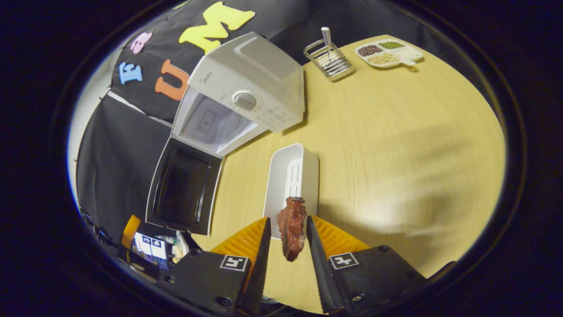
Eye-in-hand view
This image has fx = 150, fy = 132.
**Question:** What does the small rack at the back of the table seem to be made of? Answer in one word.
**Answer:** Metal

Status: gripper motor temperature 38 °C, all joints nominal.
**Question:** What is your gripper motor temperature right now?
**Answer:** My gripper motor temperature is 38 °C.

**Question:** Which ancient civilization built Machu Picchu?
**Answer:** The Inca

**Question:** What is the distance between the camera and the spot at column 385, row 159 (centimetres)?
**Answer:** 17.6

**Question:** Which is at less depth: the white rectangular plastic tray near column 292, row 175 or the spot at column 344, row 164?
**Answer:** spot at column 344, row 164

**Question:** Where along the depth axis is the spot at column 288, row 91, counting from the camera (centimetres)?
**Answer:** 27.3

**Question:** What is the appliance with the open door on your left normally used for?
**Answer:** Heating food

**Question:** Of the spot at column 243, row 193 and the spot at column 383, row 170, which sits deeper in the scene?
**Answer:** spot at column 243, row 193

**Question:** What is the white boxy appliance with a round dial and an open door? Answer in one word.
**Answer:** Microwave

